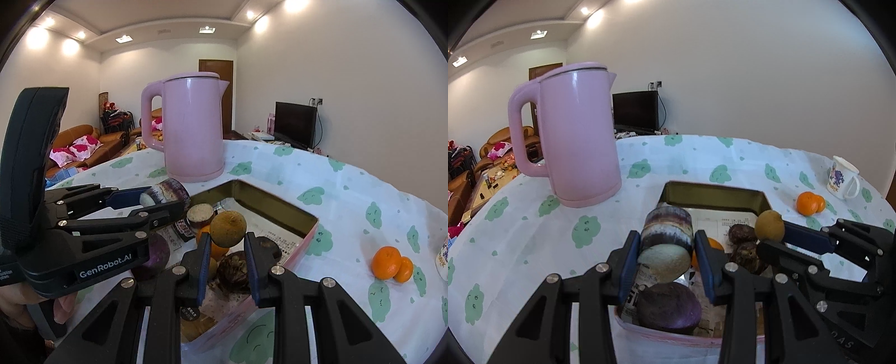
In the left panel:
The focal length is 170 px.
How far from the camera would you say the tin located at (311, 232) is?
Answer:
16.3 cm.
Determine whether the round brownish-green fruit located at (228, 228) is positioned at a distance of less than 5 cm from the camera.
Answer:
No.
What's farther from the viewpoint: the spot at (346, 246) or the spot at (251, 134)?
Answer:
The spot at (251, 134).
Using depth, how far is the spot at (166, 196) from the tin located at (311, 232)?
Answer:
15.0 cm.
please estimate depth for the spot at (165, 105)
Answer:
30.6 cm.
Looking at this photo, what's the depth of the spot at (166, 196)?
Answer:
15.1 cm.
